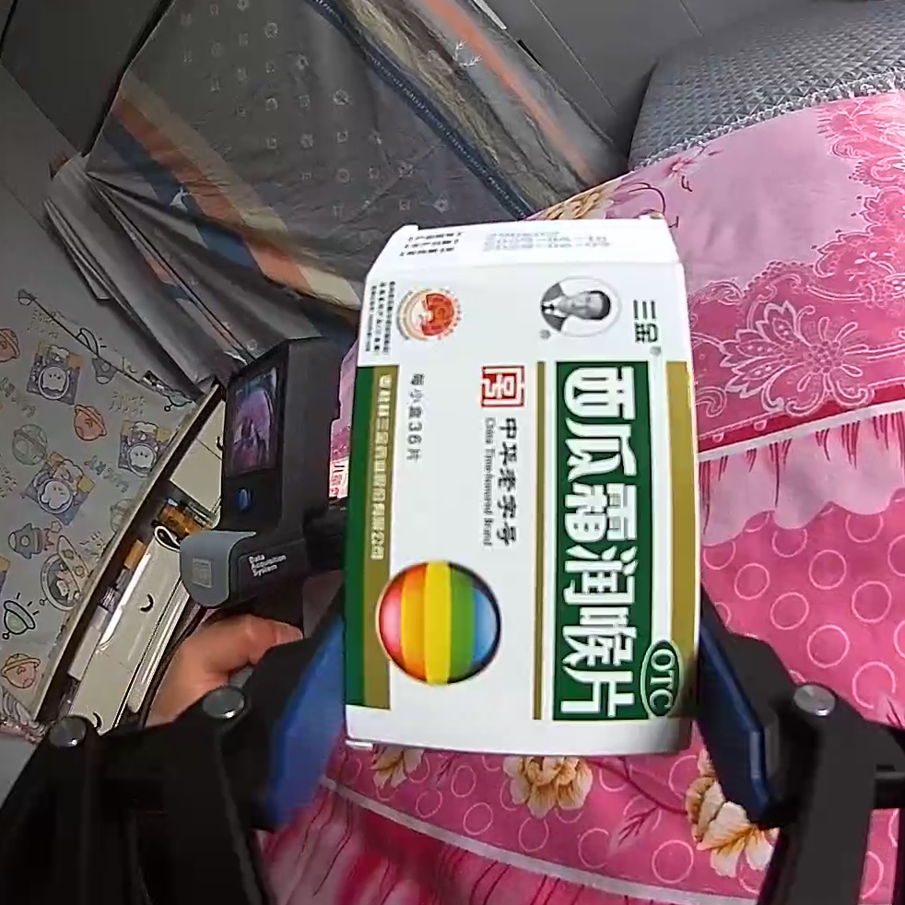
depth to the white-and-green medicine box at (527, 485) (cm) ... 10.1
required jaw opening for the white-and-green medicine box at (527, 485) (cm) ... 6.5
